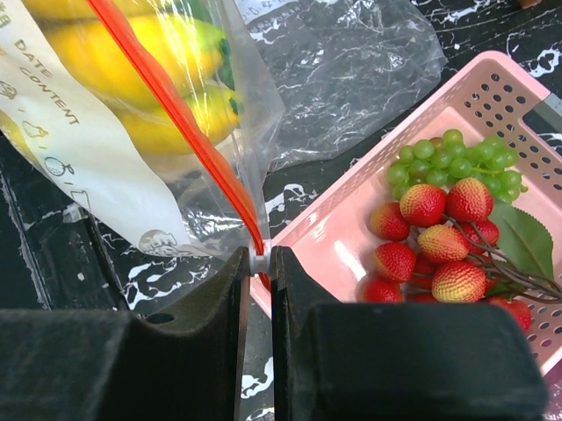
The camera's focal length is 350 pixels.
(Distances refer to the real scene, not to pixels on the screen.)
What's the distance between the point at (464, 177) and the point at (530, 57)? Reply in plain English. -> I get 18.7 cm.
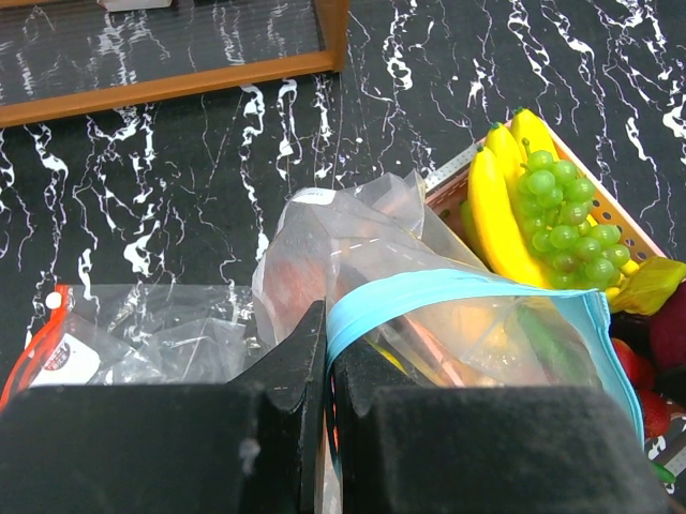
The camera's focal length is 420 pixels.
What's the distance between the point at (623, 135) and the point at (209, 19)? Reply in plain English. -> I get 48.8 cm.
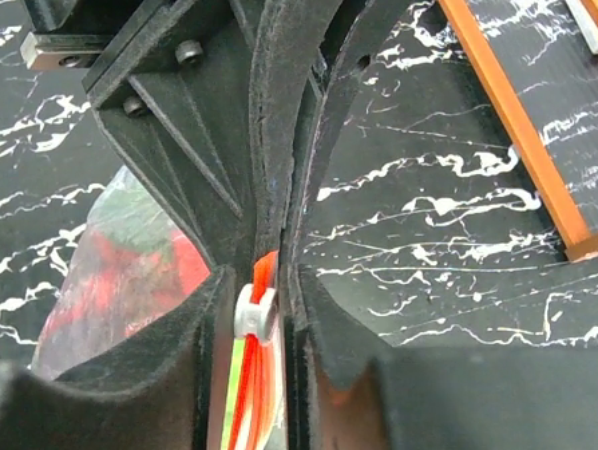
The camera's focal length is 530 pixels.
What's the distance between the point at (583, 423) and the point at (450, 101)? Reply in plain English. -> I get 48.3 cm.
